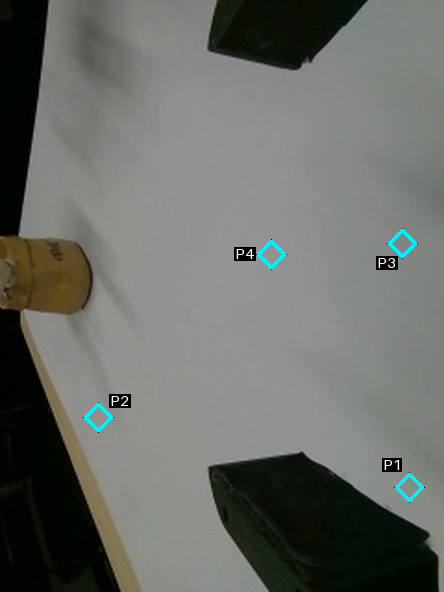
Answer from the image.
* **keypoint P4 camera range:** 9.2 inches
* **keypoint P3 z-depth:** 6.9 inches
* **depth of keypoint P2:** 16.7 inches
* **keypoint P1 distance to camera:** 6.9 inches
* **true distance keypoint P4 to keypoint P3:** 3.0 inches
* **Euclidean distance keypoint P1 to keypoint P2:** 13.0 inches
